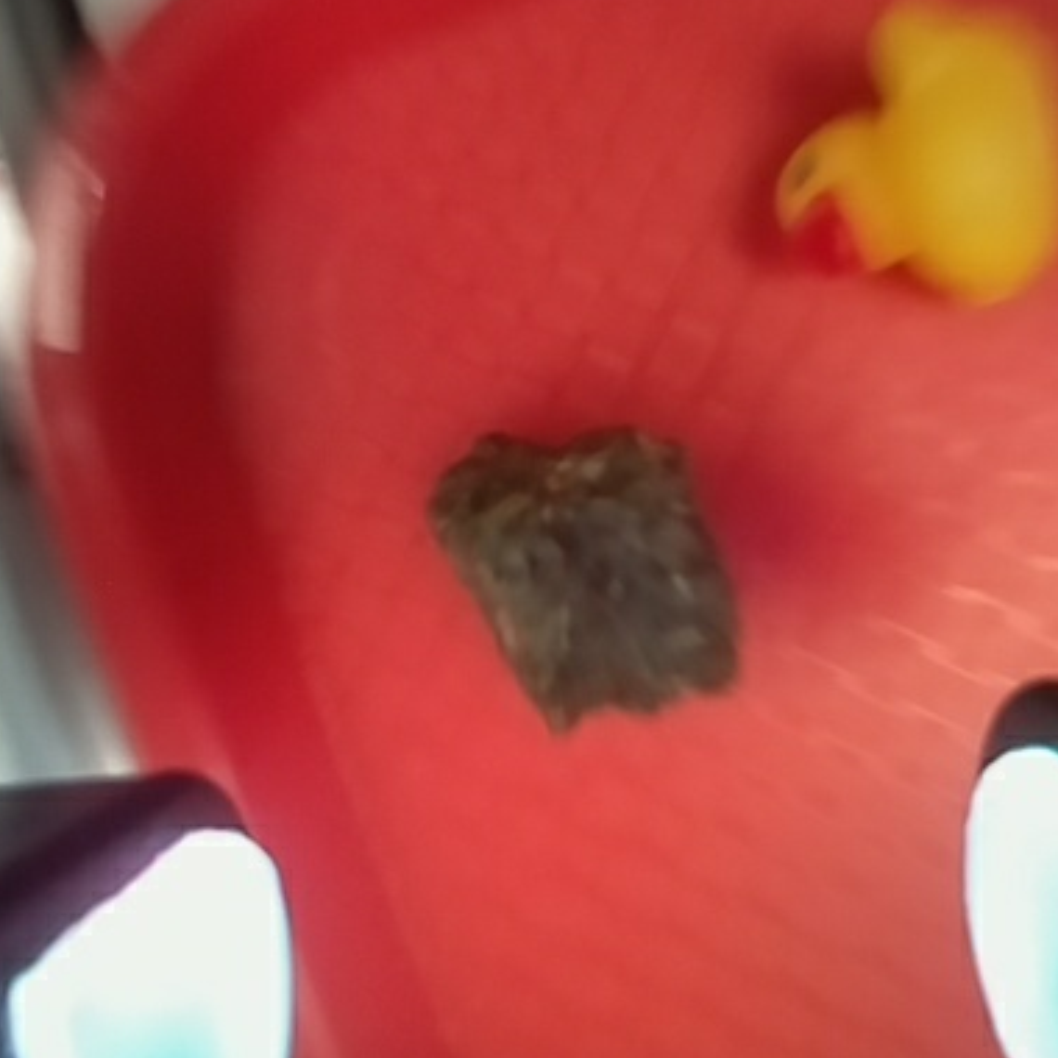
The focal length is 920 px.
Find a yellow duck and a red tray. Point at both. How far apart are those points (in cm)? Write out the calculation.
Yellow duck: at (945, 182), depth ≈ 9.5 cm
Red tray: at (413, 187), depth ≈ 11.8 cm
Gap across the image ≈ 6.1 cm
Depth gap = 11.8 − 9.5 = 2.3 cm
Total distance = √(gap across the image² + depth gap²) = √(6.1² + 2.3²) = 6.5 cm
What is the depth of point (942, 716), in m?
0.117
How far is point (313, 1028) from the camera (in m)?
0.106
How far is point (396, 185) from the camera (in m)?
0.119
